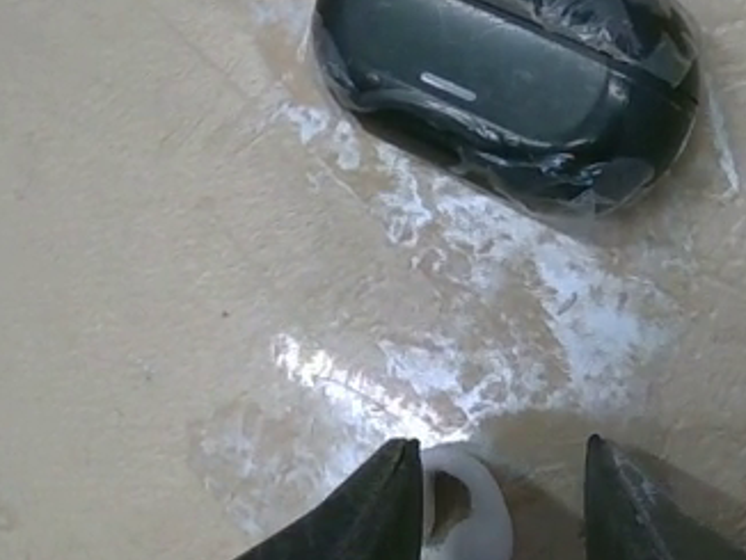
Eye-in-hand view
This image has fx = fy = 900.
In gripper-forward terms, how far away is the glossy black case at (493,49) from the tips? roughly 3.8 centimetres
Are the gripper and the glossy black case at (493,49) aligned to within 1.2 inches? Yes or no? no
